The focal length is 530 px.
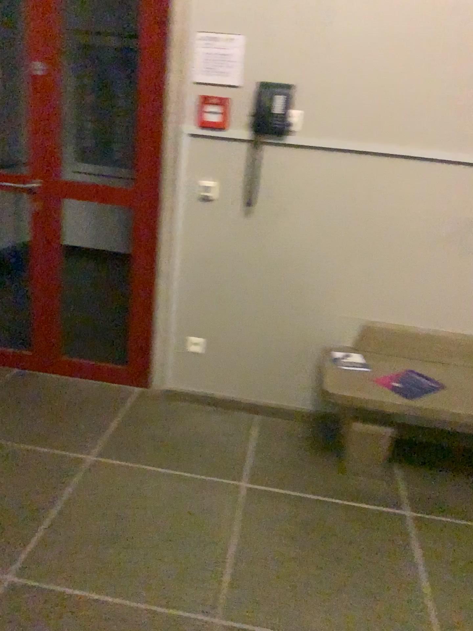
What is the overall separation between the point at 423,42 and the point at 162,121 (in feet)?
3.89

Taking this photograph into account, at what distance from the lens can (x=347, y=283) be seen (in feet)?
8.46

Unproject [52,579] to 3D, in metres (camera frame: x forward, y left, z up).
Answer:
(1.70, 0.59, -0.87)

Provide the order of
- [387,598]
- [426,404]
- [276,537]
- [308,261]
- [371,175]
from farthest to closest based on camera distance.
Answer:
[308,261], [371,175], [426,404], [276,537], [387,598]

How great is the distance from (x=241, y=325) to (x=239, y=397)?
41 centimetres

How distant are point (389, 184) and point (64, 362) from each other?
198 centimetres

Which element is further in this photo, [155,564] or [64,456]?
[64,456]

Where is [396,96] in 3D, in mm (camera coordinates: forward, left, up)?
(2289, -701, 924)

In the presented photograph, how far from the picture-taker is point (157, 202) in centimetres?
257

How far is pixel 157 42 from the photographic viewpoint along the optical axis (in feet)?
7.77

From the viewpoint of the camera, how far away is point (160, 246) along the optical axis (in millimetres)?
2637

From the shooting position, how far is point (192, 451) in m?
2.44

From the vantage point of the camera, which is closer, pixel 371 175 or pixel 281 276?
pixel 371 175

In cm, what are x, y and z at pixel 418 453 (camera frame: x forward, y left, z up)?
(260, -91, -72)

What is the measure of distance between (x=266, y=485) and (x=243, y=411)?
61 centimetres

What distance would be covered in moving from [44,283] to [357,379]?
5.55 feet

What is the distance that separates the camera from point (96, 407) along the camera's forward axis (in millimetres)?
2717

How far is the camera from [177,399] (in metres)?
2.87

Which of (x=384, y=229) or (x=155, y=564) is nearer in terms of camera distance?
(x=155, y=564)

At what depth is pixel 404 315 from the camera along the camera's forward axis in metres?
2.59

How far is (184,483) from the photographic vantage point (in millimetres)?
2213

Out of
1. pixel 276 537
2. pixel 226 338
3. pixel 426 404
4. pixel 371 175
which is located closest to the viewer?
pixel 276 537

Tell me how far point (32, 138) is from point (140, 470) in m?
1.68
